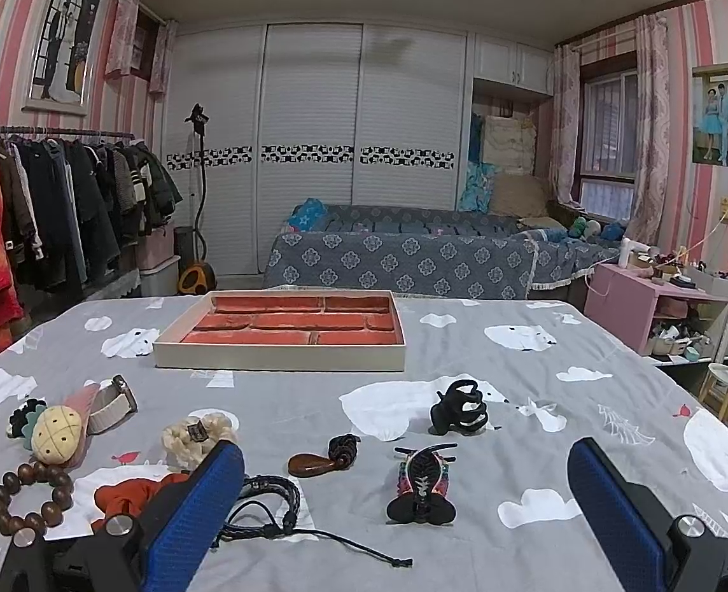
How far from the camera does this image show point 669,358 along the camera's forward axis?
1.606 m

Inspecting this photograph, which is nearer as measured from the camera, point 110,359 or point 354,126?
point 110,359

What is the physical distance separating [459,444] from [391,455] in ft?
0.210

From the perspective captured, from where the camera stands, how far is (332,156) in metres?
3.582

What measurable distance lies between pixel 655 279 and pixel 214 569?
6.915ft

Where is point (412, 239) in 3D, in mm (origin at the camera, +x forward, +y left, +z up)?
(1802, -222, 262)

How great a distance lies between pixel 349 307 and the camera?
0.693 meters

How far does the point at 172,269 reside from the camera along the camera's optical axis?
3.156 m

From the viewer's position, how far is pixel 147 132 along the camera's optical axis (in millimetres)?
3154

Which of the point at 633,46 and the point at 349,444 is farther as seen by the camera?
the point at 633,46

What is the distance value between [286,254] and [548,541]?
166.9 centimetres

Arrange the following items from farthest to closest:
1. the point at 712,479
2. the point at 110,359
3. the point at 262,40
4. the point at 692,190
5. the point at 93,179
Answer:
the point at 262,40, the point at 692,190, the point at 93,179, the point at 110,359, the point at 712,479

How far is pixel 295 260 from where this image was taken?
1.779 m

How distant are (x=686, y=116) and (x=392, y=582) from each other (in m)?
2.940

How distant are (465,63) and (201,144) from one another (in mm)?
2578

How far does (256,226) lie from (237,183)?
1.584ft

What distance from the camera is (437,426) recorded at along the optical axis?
1.142 ft

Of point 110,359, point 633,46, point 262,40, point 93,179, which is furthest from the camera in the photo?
point 262,40

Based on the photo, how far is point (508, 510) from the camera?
24.3 centimetres

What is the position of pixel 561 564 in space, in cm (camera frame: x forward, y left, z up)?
(18.8, -12.6, -17.4)

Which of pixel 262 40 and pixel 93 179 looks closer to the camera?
pixel 93 179

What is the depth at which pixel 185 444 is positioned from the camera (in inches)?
12.24

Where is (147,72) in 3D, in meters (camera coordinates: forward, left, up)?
(2.882, 2.089, 2.159)
